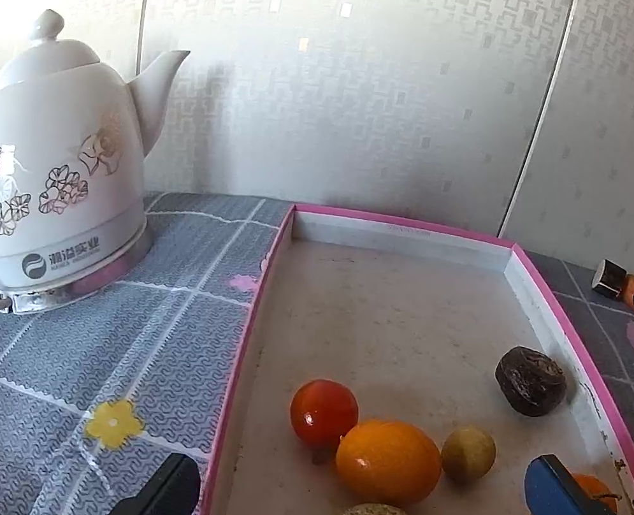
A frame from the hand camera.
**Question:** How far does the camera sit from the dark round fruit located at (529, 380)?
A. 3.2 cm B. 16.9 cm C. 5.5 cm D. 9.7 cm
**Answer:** B

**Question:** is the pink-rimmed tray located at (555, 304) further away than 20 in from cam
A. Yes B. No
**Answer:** B

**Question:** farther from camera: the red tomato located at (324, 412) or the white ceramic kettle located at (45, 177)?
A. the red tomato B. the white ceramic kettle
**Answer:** B

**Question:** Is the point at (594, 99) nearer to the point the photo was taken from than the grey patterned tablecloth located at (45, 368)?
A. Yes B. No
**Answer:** B

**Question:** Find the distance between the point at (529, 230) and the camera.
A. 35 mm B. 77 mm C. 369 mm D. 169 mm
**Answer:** C

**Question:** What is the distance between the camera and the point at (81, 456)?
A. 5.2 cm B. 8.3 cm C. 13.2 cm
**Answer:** C

